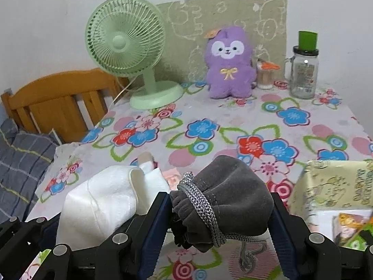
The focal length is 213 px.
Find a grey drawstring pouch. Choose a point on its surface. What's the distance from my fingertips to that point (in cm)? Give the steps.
Where the fingertips would meet: at (219, 201), depth ≈ 12.9 cm
Grey drawstring pouch: at (230, 200), depth ≈ 10.7 cm
Forward = object depth - fingertip depth = 10.7 - 12.9 = -2.2 cm
Right of the fingertips ≈ 0.5 cm
Down from the fingertips ≈ -0.7 cm
Total distance = √(forward² + right² + down²) = √((-2.2)² + 0.5² + (-0.7)²) = 2.4 cm
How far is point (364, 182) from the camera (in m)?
0.218
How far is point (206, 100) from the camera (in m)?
0.579
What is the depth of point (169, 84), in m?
0.646
